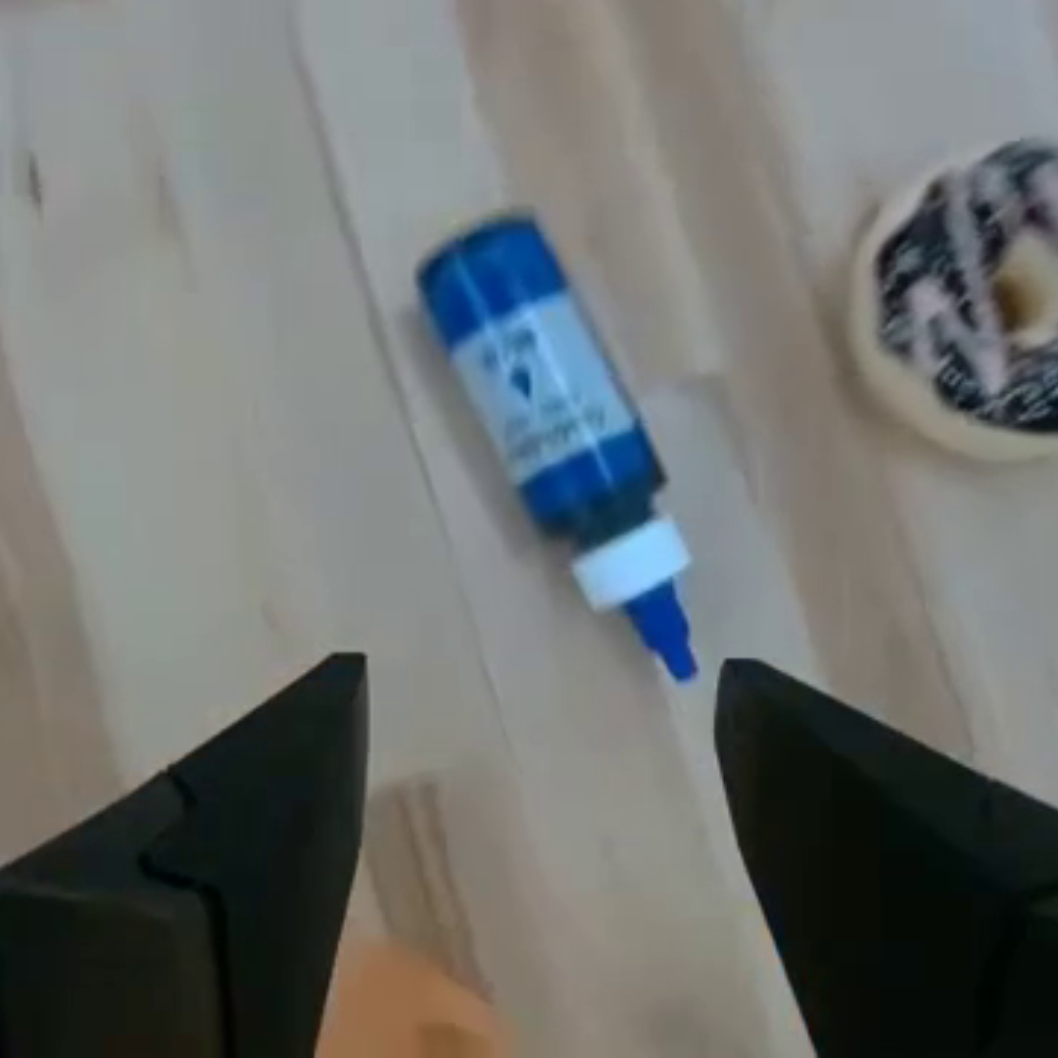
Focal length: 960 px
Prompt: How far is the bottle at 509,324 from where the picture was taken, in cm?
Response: I'd say 22.3 centimeters.

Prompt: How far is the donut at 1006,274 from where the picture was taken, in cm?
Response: I'd say 24.8 centimeters.

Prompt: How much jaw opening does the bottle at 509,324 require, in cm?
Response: Approximately 3.2 centimeters.

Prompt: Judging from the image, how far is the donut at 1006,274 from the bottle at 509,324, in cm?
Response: My estimate is 13.6 centimeters.

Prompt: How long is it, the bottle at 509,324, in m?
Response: I make the bottle at 509,324 about 0.121 meters.

